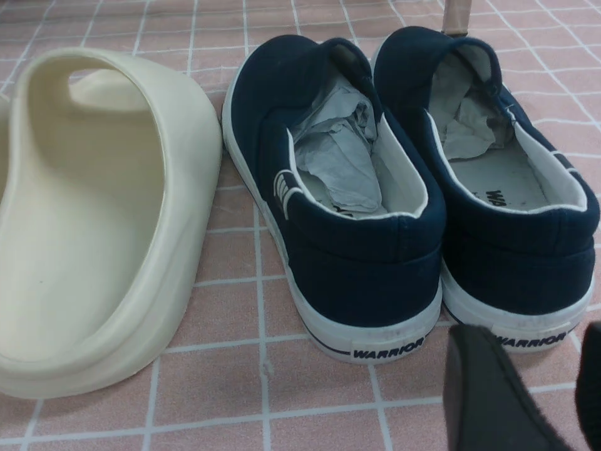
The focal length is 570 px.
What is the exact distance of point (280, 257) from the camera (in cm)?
31.4

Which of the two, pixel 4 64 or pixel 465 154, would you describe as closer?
pixel 465 154

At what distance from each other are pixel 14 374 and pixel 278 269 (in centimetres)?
13.5

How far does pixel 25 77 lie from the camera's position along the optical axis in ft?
0.990

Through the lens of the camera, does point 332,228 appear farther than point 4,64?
No

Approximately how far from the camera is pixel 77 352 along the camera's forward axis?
0.237 metres

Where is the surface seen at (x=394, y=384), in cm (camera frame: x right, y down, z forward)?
(4.2, 7.1, 25.3)

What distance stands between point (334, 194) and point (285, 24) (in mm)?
285

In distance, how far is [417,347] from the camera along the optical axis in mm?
265

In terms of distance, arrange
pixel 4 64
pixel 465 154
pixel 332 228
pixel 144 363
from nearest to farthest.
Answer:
pixel 332 228
pixel 144 363
pixel 465 154
pixel 4 64

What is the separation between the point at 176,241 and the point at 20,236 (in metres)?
0.079

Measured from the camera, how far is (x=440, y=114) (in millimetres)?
307

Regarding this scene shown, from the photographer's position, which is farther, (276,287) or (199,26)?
(199,26)

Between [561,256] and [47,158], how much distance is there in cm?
26.7

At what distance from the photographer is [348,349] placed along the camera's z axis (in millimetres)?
247

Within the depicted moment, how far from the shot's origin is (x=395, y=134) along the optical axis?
0.880 feet

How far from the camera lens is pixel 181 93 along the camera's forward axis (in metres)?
0.351

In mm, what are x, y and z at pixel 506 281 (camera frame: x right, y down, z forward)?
(84, 23, 232)

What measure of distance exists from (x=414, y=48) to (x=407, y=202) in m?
0.091

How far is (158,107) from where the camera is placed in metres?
0.304

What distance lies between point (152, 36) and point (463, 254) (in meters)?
0.391

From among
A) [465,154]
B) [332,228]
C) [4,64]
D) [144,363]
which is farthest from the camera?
[4,64]

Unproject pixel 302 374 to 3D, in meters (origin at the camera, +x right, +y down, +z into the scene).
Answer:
(0.001, 0.068, 0.259)
